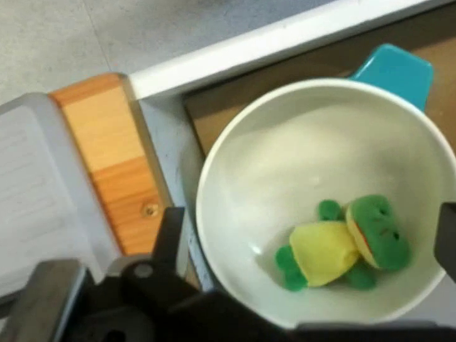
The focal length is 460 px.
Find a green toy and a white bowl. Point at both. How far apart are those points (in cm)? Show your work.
Green toy: pixel (354, 235), depth ≈ 23.5 cm
White bowl: pixel (329, 141), depth ≈ 24.1 cm
Offset across the image ≈ 5.0 cm
Depth offset = 24.1 − 23.5 = 0.6 cm
Straight-line distance = √(offset across the image² + depth offset²) = √(5.0² + 0.6²) = 5.0 cm
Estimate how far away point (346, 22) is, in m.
0.19
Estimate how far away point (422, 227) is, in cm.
22.6
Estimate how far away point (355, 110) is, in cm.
22.8
